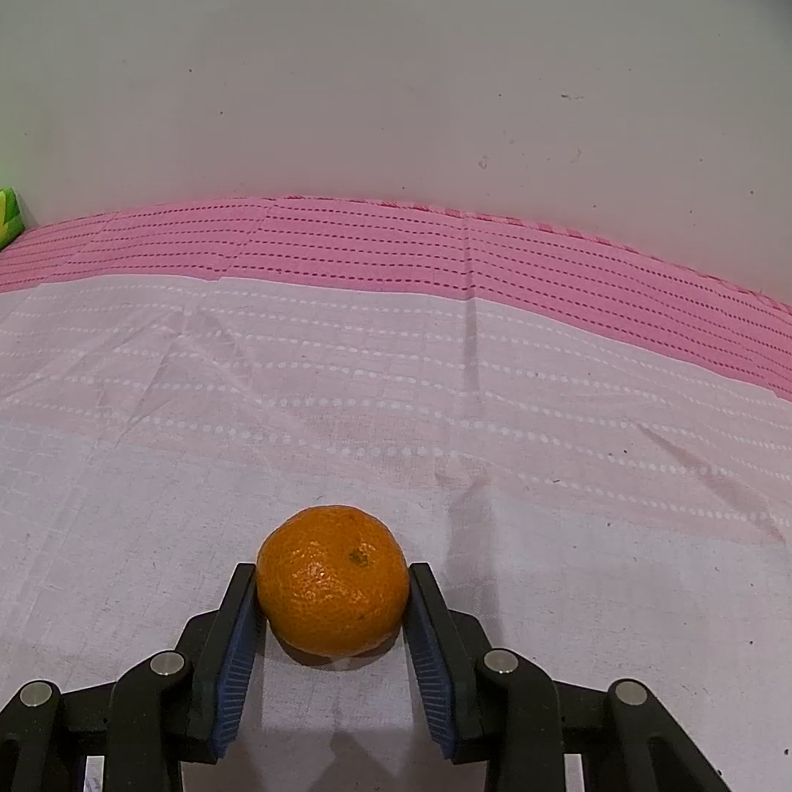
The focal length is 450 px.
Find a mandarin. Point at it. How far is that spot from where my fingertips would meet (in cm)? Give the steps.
Where the fingertips would meet: at (335, 586), depth ≈ 12.9 cm
Mandarin: at (332, 579), depth ≈ 10.2 cm
Forward = object depth - fingertip depth = 10.2 - 12.9 = -2.7 cm
Right of the fingertips ≈ -0.1 cm
Down from the fingertips ≈ -1.0 cm
Straight-line distance = √(forward² + right² + down²) = √((-2.7)² + (-0.1)² + (-1.0)²) = 2.9 cm
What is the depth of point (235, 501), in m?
0.150
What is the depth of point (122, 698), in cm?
6.5
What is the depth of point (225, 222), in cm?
31.0
